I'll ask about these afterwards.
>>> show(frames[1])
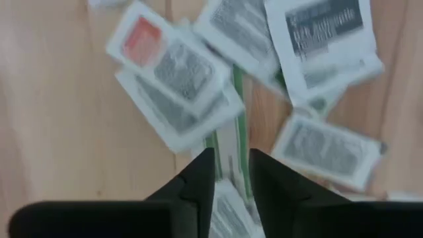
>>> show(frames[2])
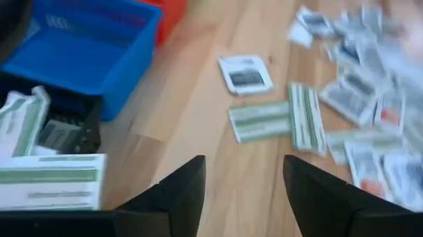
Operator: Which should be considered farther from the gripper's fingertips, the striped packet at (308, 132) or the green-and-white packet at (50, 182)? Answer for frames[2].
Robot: The striped packet.
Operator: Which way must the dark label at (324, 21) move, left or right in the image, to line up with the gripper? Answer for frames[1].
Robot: Left.
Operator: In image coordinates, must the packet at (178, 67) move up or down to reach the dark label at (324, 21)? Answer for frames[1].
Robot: Up.
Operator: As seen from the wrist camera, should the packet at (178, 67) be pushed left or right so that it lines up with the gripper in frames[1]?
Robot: Right.
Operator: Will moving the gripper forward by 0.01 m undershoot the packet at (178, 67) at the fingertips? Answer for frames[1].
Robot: Yes.
